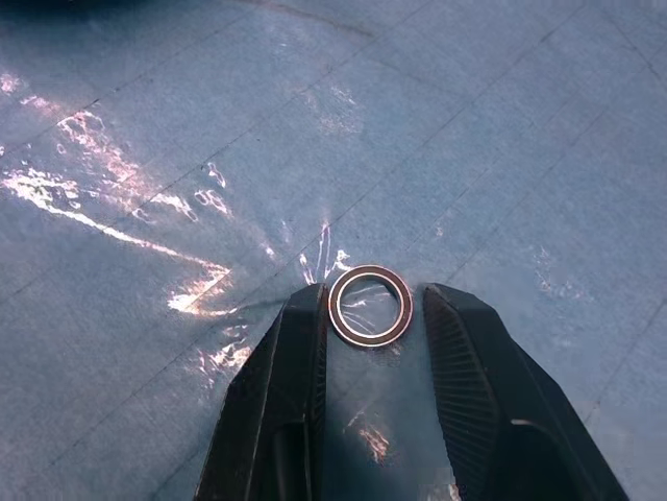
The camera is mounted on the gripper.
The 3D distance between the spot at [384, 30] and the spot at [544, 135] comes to 65 mm.
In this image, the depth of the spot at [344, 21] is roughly 141 mm.
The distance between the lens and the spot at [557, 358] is 105 mm.
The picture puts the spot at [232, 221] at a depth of 109 mm.
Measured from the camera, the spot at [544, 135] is 135 mm away.
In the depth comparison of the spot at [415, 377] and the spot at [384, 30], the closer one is the spot at [415, 377].
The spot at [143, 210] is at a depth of 107 mm.
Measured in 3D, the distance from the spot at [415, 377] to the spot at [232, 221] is 60 mm.
